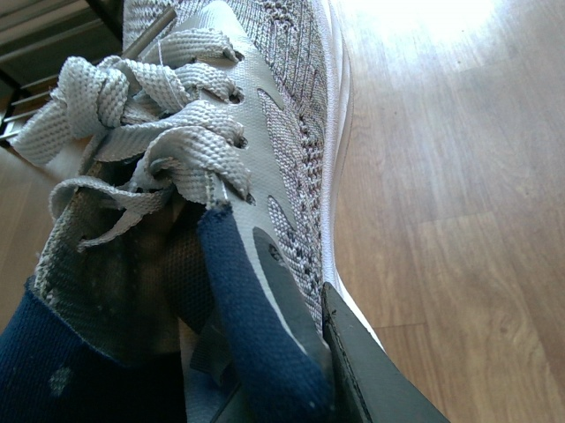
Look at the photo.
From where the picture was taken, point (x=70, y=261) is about 8 centimetres away.
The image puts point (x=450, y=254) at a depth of 48 centimetres.
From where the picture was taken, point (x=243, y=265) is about 7 centimetres away.
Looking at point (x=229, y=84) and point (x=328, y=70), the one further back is point (x=328, y=70).
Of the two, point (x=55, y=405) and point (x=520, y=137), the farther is point (x=520, y=137).
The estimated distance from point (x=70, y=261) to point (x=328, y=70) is 11 centimetres.
